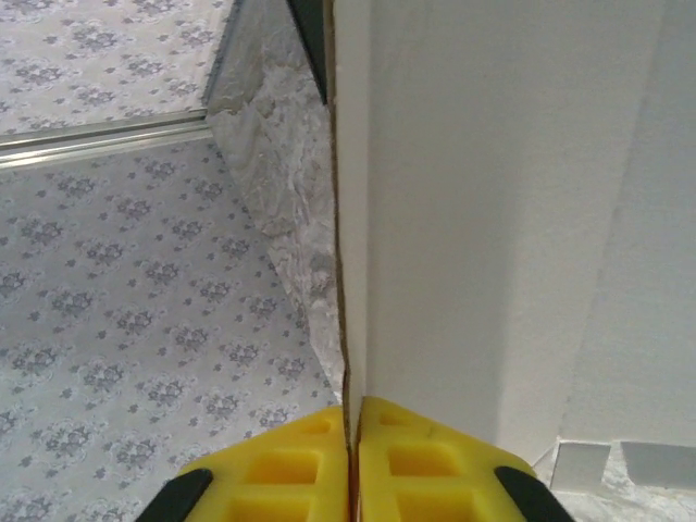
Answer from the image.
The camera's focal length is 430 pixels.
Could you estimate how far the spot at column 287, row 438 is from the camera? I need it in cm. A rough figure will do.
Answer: 7
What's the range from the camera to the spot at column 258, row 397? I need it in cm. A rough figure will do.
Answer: 69
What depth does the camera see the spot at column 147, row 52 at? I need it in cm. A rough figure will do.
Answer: 58
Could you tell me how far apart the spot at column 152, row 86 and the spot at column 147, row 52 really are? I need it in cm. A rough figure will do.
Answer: 8
